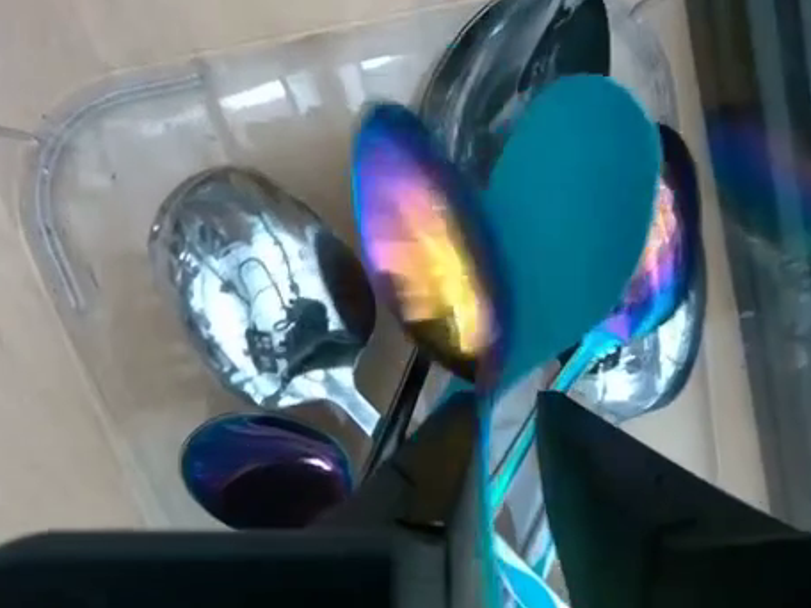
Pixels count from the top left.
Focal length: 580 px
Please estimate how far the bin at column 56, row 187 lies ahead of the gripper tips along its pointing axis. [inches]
About 0.9 inches

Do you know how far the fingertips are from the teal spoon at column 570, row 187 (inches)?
About 1.7 inches

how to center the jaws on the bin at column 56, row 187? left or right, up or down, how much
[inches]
Left 3.6 inches, then up 1.5 inches

